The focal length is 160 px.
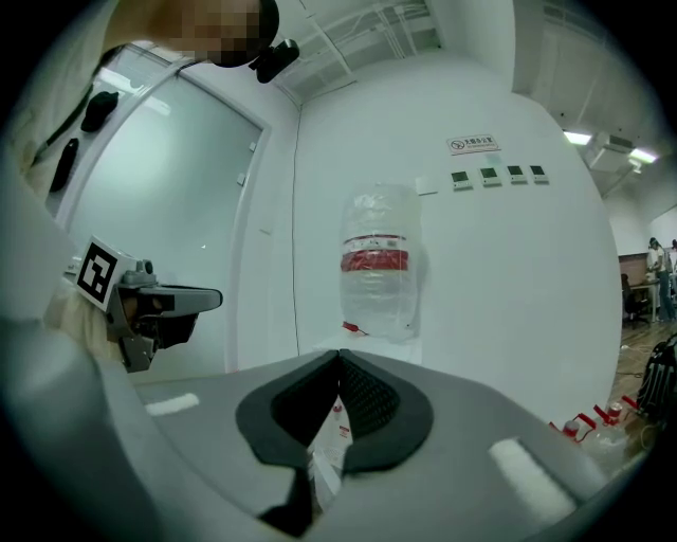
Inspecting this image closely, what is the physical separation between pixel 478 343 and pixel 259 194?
1.491 m

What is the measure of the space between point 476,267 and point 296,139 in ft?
5.590

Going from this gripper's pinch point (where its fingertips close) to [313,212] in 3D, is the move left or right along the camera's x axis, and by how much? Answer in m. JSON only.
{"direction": "left", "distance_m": 0.144}

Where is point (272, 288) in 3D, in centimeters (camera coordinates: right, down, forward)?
(-44.2, 12.7, 102.0)

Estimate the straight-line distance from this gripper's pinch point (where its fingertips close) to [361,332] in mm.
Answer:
398

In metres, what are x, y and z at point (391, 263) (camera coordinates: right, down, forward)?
(0.149, -0.018, 0.433)

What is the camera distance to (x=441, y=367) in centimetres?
49.3

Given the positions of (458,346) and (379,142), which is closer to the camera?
(458,346)

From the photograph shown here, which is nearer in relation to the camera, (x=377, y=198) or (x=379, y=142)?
(x=377, y=198)

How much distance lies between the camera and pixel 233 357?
78.0 cm

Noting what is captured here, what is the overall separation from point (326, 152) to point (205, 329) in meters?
1.374

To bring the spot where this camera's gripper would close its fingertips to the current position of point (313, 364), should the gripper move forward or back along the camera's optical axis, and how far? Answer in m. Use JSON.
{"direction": "back", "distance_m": 0.019}

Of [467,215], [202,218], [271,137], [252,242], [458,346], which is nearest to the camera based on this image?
[458,346]

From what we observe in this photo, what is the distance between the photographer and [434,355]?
519mm

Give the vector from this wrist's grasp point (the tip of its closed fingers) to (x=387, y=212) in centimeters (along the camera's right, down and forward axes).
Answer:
(15.4, -22.4, 34.4)

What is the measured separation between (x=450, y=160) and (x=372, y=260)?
674 mm

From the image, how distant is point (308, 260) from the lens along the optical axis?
0.891 meters

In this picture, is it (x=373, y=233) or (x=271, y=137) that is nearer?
(x=373, y=233)

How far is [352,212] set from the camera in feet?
1.654

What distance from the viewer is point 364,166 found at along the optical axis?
81.3cm

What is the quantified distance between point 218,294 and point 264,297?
911mm

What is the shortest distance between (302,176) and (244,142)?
0.569m

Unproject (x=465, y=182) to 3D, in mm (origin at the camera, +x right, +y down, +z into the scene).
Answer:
(559, -381, 540)

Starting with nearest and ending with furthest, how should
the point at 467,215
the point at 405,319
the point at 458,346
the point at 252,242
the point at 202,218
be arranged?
the point at 405,319
the point at 458,346
the point at 467,215
the point at 202,218
the point at 252,242

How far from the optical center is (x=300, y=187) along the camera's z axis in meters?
1.046

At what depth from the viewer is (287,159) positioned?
1228 mm

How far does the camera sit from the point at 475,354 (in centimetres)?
44.2
